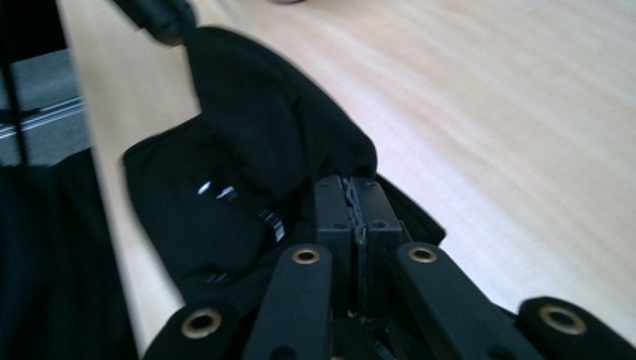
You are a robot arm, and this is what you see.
Pick the nearer of point (168, 119) and point (422, 273). Reply in plain English.
Comparing how far point (168, 119) and point (422, 273) are from the camera, the nearer is point (422, 273).
What distance separates point (516, 32) from the camera in inches? Reply in plain English.
The distance between the lens and point (516, 32) is 12.0in.
Which would the camera see as farther away: point (536, 68) or point (617, 290)? Reply in plain English.
Of point (536, 68) and point (617, 290), the one sitting further away is point (536, 68).
what depth is point (615, 83) at
I need it in inches. Reply in plain English.
Measured from the camera, point (615, 83) is 10.3in away.
distance from camera to point (609, 287) in inches? Reply in plain English.
Seen from the camera, point (609, 287) lies at a depth of 6.9in.
